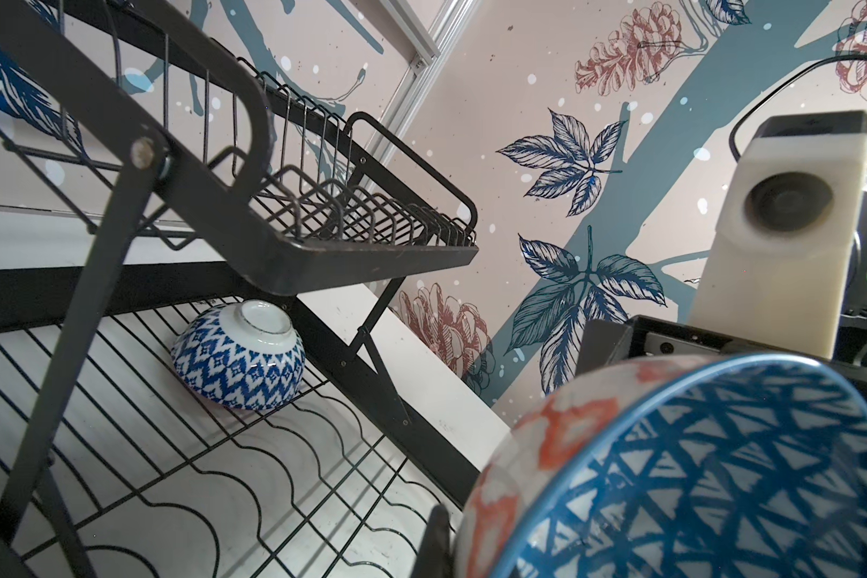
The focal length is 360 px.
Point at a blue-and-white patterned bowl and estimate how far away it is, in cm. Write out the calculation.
Location: (236, 353)
Edges: (228, 305), (248, 409)
Size in pixels = √((248 - 228)² + (409 - 305)²) = 106 px
Actual size ≈ 9.2 cm
Distance from the camera = focal length · actual size / size in pixels = 360 · 9.2 / 106 = 31.2 cm
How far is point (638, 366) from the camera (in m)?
0.081
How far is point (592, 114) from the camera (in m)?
0.628
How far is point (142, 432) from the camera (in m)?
0.260
